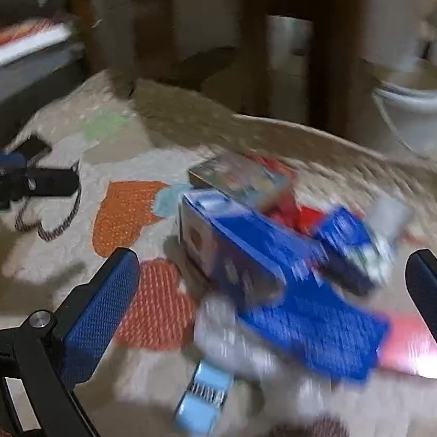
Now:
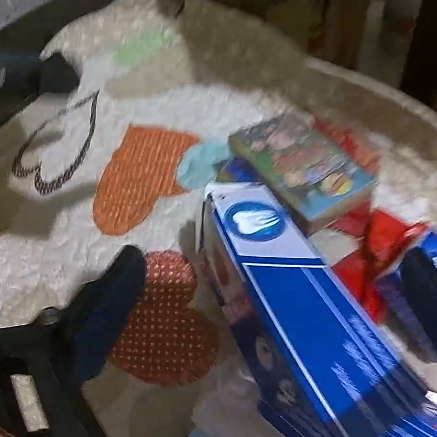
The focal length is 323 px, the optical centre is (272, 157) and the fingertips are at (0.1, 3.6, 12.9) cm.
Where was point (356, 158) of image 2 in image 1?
[278, 171]
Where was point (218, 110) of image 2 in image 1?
[176, 163]
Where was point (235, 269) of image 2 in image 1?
[206, 226]
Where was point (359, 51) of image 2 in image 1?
[270, 104]
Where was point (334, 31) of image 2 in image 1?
[249, 92]
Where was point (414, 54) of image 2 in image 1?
[312, 98]
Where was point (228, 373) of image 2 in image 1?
[210, 301]
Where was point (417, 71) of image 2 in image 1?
[315, 109]
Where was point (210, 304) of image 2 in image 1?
[192, 279]
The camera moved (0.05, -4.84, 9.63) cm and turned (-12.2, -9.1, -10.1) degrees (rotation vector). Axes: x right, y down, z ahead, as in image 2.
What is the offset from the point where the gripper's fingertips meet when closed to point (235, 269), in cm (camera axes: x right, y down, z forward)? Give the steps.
Match in image 1: (206, 226)
Lens distortion: small
With the camera's turn undone = (206, 226) rotated by (12.2, 9.1, 10.1) degrees = (254, 148)
Parallax in y = 148 - 269 = -121 px
Pixels from centre = 148 - 157 = -9 px
Depth = (focal length * move down - pixels from centre * move ahead) / parallax = (323 * (-4.84) - (-9) * 9.63) / (-121) = (-1563.32 - (-86.67)) / (-121) = -1476.65 / (-121) = 12.2 cm
Right of the camera ~ -1.5 cm
Down from the camera ~ 4.4 cm
From the fingertips = (right, down, depth) - fingertips = (-1.5, 4.4, 12.2) - (0.1, 3.6, 12.9) = (-1.6, 0.8, -0.7) cm
Between the fingers? yes
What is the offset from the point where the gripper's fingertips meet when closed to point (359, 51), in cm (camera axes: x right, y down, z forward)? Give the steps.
Match in image 1: (270, 104)
Lens distortion: too large to triangulate
Depth ~ 24.0 cm
Right of the camera ~ 6.8 cm
Down from the camera ~ -8.4 cm
From the fingertips = (right, down, depth) - fingertips = (6.8, -8.4, 24.0) - (0.1, 3.6, 12.9) = (6.7, -12.0, 11.1) cm
Between the fingers? no
